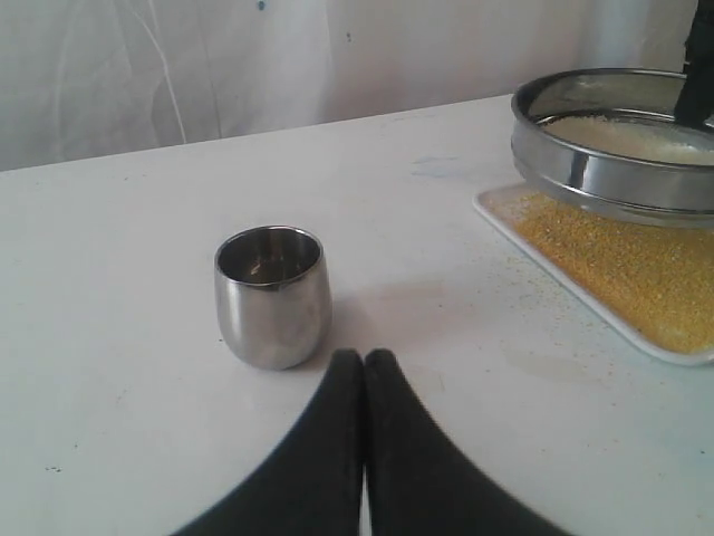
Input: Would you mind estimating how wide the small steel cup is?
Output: 7 centimeters
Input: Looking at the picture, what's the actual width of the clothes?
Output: no clothes in view
